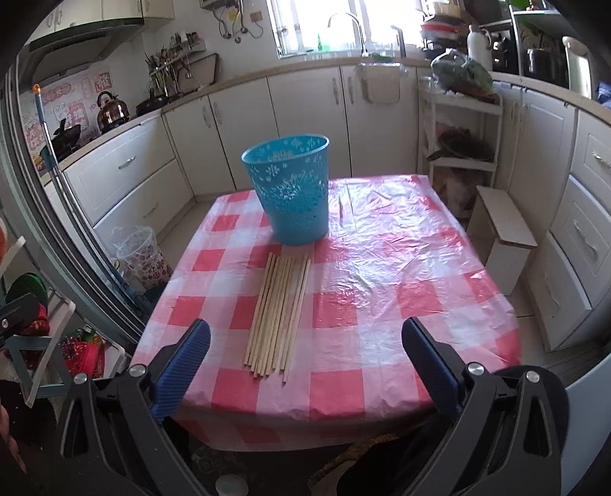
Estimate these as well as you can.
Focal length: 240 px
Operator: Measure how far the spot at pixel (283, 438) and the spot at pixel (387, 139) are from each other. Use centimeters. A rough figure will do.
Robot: about 123 centimeters
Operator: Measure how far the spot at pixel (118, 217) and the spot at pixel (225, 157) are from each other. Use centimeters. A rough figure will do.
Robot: about 72 centimeters
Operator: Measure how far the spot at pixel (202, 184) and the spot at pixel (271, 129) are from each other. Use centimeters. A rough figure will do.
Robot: about 64 centimeters
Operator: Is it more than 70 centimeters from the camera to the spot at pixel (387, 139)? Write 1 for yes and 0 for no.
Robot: 1
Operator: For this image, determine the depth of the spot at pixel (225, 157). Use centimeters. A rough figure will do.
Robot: about 128 centimeters
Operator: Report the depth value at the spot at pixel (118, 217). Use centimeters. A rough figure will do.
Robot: about 92 centimeters
